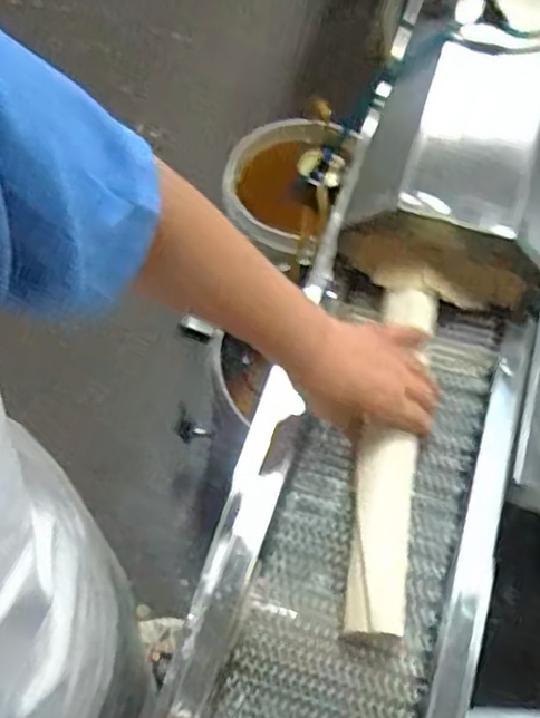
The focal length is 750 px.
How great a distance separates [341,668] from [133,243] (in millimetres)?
372

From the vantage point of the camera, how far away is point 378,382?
60.6cm

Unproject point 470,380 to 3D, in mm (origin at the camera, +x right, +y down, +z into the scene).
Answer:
(188, 20, 705)

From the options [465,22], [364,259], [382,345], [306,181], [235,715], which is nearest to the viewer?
[235,715]

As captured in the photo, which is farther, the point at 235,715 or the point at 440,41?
the point at 440,41

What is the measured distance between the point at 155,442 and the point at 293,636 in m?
0.806

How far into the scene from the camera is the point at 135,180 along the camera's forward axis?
1.328 ft

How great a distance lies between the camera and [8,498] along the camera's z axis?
1.066 feet

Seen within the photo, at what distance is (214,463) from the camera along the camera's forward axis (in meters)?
1.344

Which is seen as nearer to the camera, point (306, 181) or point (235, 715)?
point (235, 715)

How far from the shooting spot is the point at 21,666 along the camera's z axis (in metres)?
0.355

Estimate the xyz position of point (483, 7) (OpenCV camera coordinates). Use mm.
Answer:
(227, -374, 814)

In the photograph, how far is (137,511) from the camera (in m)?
1.366

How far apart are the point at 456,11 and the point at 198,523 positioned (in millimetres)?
916

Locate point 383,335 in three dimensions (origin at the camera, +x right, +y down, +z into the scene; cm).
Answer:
(9.5, -2.0, 63.6)

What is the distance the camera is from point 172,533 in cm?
135.5

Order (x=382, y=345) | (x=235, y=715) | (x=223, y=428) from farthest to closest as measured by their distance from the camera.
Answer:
(x=223, y=428), (x=382, y=345), (x=235, y=715)

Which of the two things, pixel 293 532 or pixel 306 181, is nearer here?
pixel 293 532

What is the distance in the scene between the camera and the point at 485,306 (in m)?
0.720

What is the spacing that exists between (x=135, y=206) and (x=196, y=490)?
3.276ft

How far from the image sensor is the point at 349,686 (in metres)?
0.574

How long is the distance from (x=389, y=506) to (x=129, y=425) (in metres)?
0.818

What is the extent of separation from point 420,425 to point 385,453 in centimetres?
3.8
